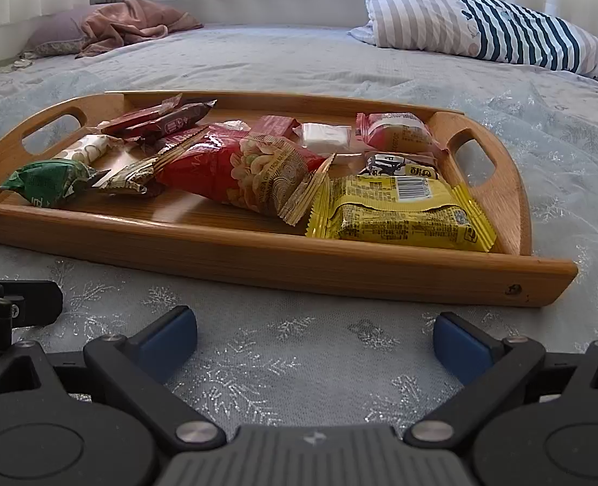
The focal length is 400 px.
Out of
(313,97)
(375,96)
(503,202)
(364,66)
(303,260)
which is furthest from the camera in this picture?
(364,66)

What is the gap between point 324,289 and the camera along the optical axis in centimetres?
17.1

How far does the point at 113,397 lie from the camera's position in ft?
0.24

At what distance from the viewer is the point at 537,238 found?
8.18 inches

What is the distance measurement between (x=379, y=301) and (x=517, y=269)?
62 millimetres

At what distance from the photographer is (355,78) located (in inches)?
21.46

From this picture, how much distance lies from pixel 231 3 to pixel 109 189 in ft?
5.32

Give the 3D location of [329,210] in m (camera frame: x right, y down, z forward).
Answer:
(0.016, -0.016, 0.204)

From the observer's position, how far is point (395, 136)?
11.21 inches

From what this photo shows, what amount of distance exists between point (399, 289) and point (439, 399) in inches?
2.05

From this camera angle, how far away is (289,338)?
15.4 cm

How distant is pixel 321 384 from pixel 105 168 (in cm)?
22.3

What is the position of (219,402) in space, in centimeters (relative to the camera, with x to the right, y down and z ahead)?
(-2.7, 5.4, 12.7)

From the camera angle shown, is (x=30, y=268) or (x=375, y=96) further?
(x=375, y=96)

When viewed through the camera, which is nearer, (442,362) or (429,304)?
(442,362)

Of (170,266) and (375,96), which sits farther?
(375,96)

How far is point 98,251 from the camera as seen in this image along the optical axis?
18.0cm

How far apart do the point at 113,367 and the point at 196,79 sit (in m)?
0.55

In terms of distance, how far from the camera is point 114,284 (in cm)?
17.3

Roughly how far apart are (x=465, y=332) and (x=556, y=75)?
1152 mm

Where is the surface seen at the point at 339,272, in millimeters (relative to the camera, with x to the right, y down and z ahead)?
(17, 12, 165)

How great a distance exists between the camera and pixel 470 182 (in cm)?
25.5

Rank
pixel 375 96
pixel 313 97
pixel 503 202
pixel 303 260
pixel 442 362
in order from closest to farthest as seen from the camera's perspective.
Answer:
pixel 442 362 → pixel 303 260 → pixel 503 202 → pixel 313 97 → pixel 375 96
